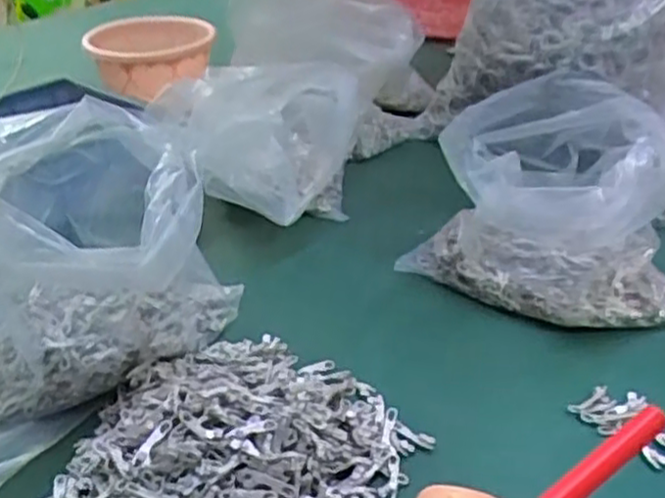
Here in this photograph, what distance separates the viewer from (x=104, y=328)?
0.442m

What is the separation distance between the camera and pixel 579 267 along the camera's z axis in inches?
19.94

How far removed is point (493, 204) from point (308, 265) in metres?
0.161

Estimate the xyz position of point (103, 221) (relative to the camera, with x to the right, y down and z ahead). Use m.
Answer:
(-0.155, -0.019, 0.491)

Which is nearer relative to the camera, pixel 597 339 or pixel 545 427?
pixel 545 427

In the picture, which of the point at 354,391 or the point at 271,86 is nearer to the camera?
the point at 354,391

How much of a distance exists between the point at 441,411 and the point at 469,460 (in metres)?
0.031

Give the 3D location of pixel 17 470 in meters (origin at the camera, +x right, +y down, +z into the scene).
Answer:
(-0.177, 0.124, 0.405)

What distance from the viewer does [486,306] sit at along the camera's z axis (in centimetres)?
52.0

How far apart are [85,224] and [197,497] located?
223 mm

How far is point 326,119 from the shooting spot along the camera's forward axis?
618 mm

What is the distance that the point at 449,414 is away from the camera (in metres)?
0.433

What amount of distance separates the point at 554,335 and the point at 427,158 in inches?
11.15

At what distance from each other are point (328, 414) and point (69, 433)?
0.155m

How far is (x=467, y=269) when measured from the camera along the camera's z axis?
1.732 feet

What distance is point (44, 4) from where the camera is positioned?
2.602 metres

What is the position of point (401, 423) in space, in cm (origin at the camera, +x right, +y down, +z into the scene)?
(3.9, 9.9, 42.1)

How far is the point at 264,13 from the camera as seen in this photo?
684mm

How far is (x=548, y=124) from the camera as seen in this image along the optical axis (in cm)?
51.3

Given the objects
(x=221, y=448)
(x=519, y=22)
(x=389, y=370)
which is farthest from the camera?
(x=519, y=22)

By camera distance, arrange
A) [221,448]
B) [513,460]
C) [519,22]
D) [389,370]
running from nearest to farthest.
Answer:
[221,448]
[513,460]
[389,370]
[519,22]

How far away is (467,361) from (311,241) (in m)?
0.181

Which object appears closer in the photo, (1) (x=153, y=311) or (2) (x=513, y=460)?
(2) (x=513, y=460)
